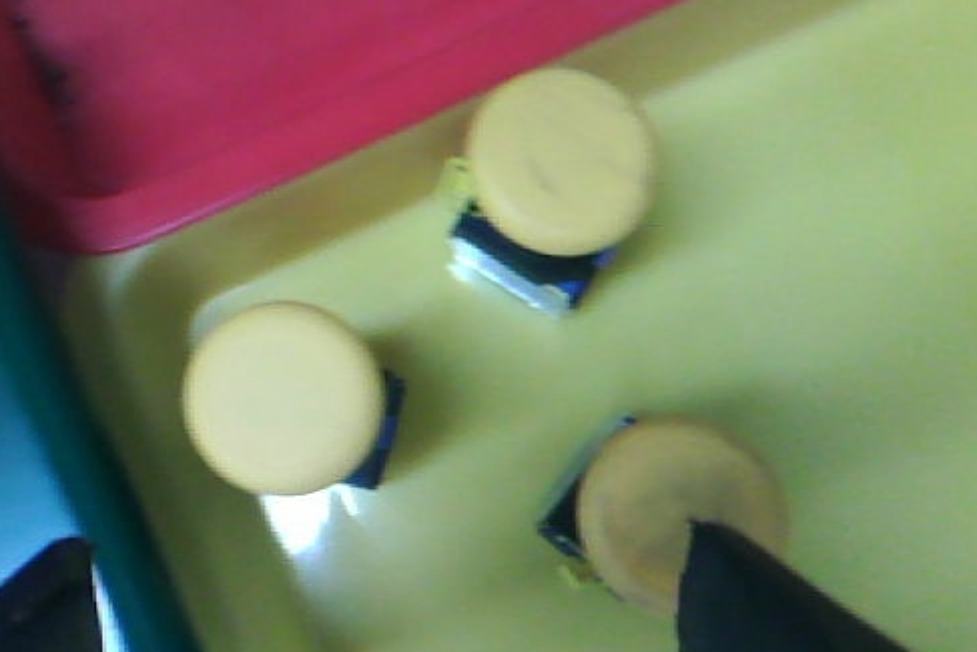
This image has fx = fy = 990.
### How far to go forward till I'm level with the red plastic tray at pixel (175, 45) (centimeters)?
Roughly 20.0 centimeters ahead of the tips.

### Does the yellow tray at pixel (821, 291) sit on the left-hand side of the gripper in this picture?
no

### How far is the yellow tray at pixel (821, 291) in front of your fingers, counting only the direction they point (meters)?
0.156 meters in the pointing direction.

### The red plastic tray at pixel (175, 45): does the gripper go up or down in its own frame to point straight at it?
For pointing at the red plastic tray at pixel (175, 45), the required vertical shift in the gripper's own frame is up.

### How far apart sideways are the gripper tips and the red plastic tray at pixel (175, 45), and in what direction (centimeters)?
Roughly 6.5 centimeters left for the red plastic tray at pixel (175, 45).

